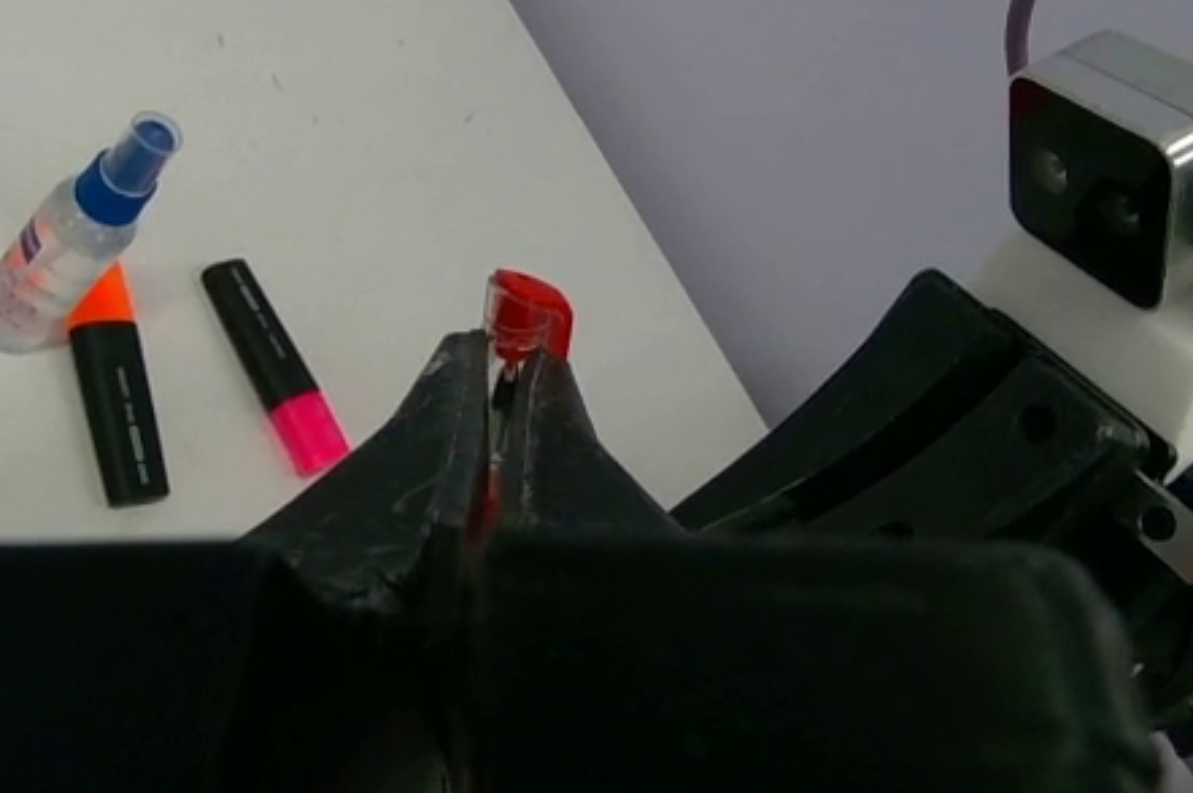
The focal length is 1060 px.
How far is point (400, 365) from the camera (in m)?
0.539
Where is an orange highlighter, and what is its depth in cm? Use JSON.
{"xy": [114, 403], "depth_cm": 40.7}
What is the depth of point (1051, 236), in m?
0.217
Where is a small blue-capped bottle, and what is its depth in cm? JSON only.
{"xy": [66, 241], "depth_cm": 35.6}
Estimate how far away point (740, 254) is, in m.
0.782
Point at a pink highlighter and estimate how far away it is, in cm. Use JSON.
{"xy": [271, 365], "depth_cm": 46.7}
